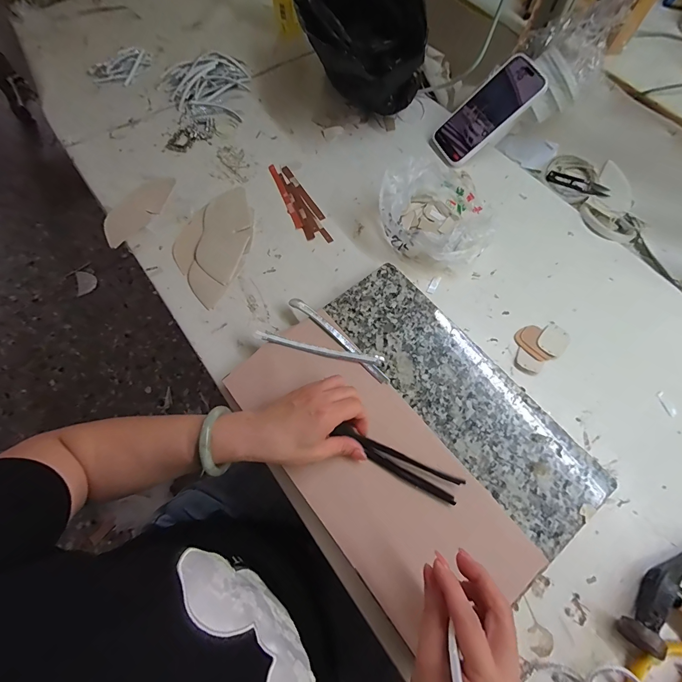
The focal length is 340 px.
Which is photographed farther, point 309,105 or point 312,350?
point 309,105

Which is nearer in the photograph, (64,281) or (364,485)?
(364,485)

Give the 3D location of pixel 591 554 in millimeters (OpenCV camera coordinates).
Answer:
(275, 233, 377)

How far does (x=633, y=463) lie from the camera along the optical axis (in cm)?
41.1

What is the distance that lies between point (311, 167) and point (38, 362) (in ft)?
4.063

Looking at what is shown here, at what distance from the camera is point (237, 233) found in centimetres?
54.0

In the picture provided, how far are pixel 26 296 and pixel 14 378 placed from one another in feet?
1.082

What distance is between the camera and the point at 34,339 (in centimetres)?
124.8

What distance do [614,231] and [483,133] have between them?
26.4cm

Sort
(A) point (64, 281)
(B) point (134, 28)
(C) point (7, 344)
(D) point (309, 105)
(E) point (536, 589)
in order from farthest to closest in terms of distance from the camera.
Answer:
(A) point (64, 281) > (C) point (7, 344) > (B) point (134, 28) > (D) point (309, 105) > (E) point (536, 589)

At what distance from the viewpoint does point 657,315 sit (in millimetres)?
482

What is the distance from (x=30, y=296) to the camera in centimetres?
131.1

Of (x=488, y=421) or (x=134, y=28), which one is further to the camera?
(x=134, y=28)

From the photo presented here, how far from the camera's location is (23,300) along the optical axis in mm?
1323

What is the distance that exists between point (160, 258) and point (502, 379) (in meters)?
0.514

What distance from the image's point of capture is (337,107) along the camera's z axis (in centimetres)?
66.2

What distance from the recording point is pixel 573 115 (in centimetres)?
59.6

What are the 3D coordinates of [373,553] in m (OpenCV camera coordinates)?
(0.035, 0.224, 0.363)

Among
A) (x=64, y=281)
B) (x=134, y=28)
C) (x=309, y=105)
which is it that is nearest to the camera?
(x=309, y=105)

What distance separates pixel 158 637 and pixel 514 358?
46.1 centimetres

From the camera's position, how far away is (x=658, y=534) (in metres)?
0.384

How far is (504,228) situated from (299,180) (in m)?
0.345

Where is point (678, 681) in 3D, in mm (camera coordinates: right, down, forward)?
(326, 329, 333)
